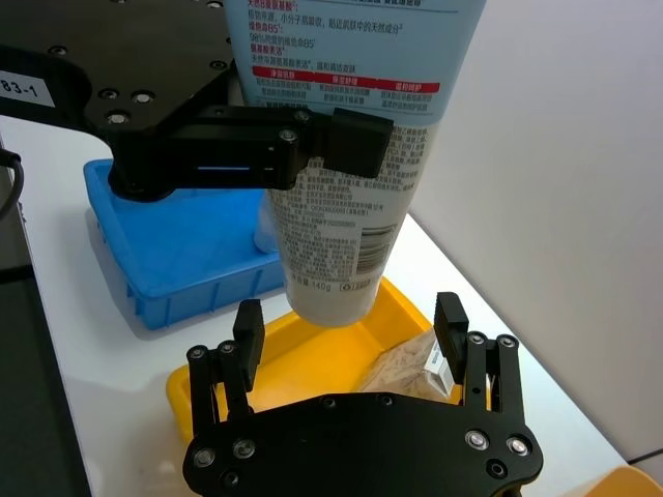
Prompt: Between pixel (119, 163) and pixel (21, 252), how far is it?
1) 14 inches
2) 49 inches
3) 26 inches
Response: 2)

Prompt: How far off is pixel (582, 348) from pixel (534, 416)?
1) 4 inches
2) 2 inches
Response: 1)

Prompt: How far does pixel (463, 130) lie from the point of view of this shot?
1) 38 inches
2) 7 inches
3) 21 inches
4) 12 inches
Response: 3)

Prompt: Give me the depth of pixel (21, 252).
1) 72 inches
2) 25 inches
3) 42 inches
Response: 3)

